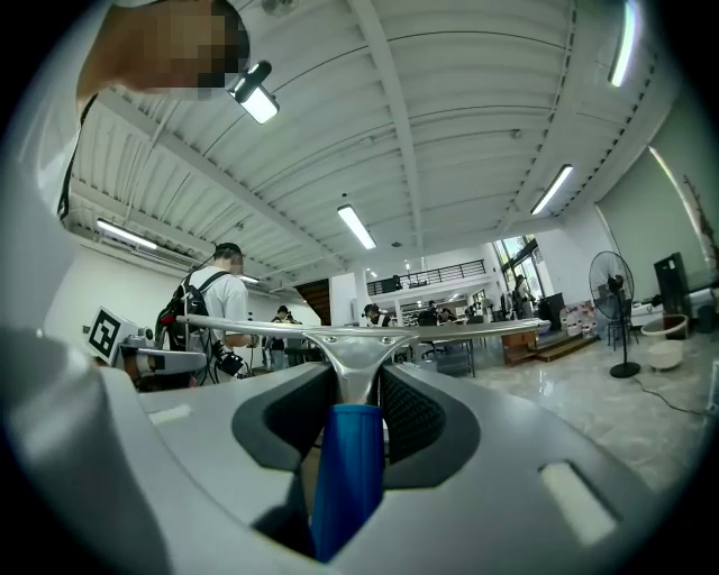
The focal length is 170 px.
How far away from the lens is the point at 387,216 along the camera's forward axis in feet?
8.819

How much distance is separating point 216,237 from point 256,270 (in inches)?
57.59

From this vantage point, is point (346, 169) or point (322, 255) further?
point (322, 255)

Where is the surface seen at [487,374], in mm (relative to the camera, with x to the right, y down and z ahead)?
(2279, 1664, 2392)

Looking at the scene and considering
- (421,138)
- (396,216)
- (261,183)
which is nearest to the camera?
(421,138)

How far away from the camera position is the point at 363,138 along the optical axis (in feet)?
4.556

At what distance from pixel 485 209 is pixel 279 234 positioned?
12.540 ft

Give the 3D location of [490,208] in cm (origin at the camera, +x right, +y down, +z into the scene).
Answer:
(240.7, -135.9, 252.6)

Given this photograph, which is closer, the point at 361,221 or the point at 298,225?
the point at 361,221

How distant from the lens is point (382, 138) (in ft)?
4.594

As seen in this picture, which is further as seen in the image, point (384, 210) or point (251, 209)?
point (384, 210)

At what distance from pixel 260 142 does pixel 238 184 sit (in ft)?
2.186

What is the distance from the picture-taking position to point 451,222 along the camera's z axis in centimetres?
299.6

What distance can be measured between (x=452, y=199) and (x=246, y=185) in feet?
9.644

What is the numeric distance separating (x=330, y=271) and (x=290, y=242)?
1409mm

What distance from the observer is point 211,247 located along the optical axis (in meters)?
2.661

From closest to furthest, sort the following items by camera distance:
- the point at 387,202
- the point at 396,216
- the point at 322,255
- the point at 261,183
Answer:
the point at 261,183 < the point at 387,202 < the point at 396,216 < the point at 322,255

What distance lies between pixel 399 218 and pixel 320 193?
1390 mm

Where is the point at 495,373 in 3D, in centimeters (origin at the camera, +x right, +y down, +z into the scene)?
(240.8, 162.2, 230.2)

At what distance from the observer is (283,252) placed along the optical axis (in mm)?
3488

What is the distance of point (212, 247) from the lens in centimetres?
268.4

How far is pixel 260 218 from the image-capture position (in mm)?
2338

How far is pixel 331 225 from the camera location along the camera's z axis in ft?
9.129
